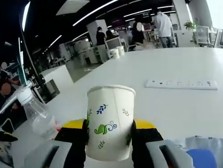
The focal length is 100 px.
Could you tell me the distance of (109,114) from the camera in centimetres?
9.1

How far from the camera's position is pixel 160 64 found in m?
0.454

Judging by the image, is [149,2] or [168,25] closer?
[168,25]

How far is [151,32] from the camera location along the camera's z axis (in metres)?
2.199

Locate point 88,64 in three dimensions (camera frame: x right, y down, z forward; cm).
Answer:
(-110.7, -92.1, 443.6)

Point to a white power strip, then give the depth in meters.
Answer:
(182, 84), 0.264 meters

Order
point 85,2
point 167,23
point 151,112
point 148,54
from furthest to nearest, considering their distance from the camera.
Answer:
point 85,2 > point 167,23 > point 148,54 > point 151,112

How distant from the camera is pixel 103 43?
9.934 feet

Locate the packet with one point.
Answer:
(204, 152)

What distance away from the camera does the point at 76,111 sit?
327mm

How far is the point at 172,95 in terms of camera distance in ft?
0.801

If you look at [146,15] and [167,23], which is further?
[146,15]

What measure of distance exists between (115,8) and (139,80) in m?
5.541

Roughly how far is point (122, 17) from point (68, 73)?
2.550 m

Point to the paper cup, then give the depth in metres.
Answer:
(110,122), 0.088 metres

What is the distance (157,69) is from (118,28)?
3159mm

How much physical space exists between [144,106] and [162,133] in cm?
10.2

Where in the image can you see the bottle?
[38, 113]

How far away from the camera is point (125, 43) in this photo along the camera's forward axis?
126.19 inches

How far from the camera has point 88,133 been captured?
90mm

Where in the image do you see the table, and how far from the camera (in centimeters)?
(175, 104), 21.2 centimeters

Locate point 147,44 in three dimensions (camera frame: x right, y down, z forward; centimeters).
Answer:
(93.6, -99.8, 217.0)
